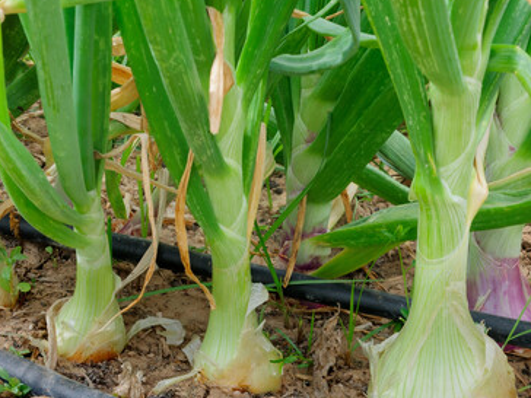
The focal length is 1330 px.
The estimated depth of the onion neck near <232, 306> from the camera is 755 mm.
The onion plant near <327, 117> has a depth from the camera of 814 mm.
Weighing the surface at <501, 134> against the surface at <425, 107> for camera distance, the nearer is the surface at <425, 107>.
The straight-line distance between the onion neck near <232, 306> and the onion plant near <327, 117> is 141 mm.
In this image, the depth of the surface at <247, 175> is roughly 742 mm.
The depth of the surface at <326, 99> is 812 mm.
